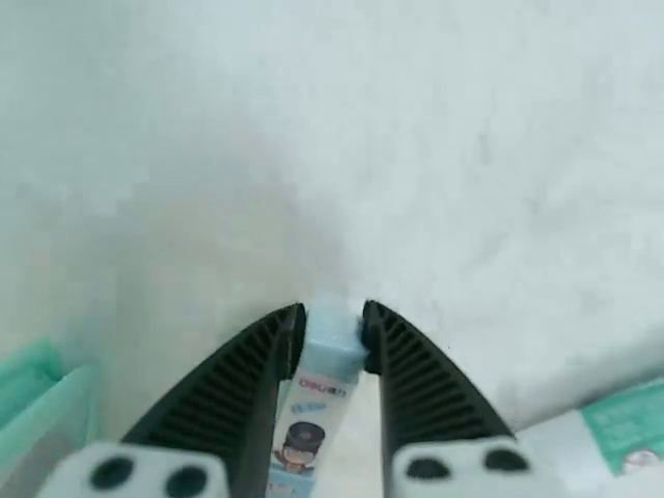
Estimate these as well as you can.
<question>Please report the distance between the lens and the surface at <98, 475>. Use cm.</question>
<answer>7.4 cm.</answer>
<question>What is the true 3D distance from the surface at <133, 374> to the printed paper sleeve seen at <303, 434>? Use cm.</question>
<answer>7.3 cm.</answer>
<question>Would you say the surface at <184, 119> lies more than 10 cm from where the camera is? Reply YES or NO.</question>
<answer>YES.</answer>
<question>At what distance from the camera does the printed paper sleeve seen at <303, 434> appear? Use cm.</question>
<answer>13.8 cm.</answer>
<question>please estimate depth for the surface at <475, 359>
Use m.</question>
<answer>0.155 m.</answer>
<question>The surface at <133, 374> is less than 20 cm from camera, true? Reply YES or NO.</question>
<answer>YES.</answer>
